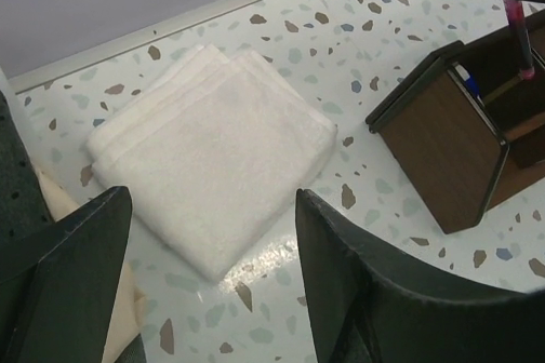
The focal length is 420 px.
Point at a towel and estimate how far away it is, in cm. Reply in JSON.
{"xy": [212, 164], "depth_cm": 38.8}
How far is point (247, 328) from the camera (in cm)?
36.0
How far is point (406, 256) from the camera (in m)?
0.089
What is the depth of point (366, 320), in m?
0.075
